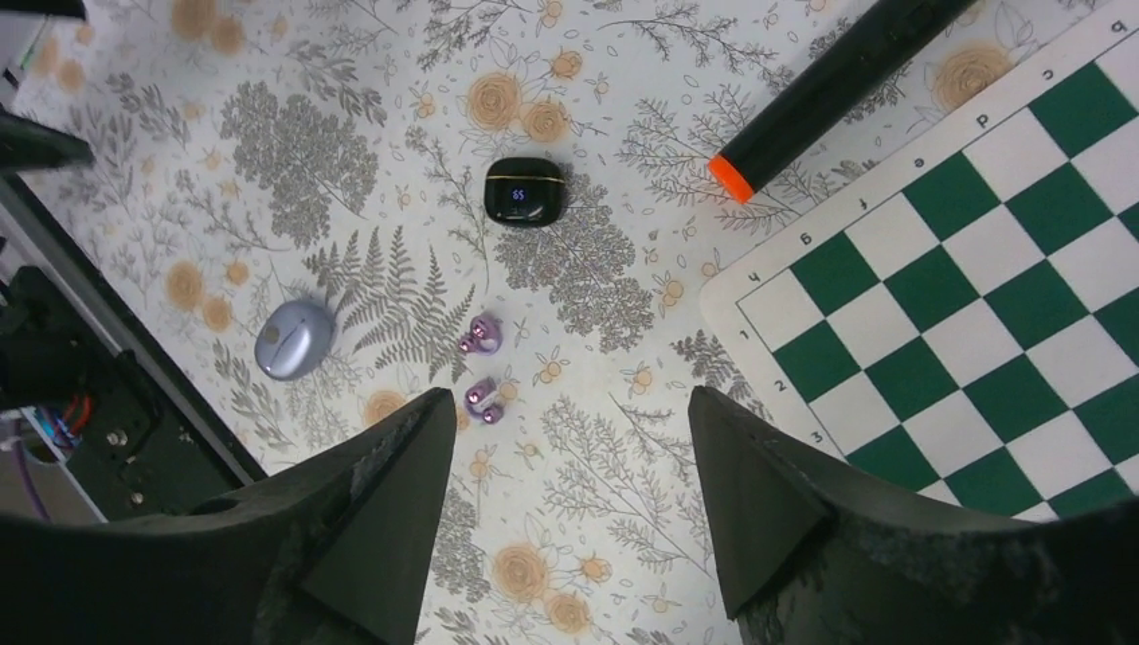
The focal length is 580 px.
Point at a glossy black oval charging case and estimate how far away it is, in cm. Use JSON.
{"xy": [524, 198], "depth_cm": 37.1}
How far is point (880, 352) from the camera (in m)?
0.34
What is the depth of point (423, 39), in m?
0.41
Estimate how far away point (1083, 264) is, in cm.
30.9
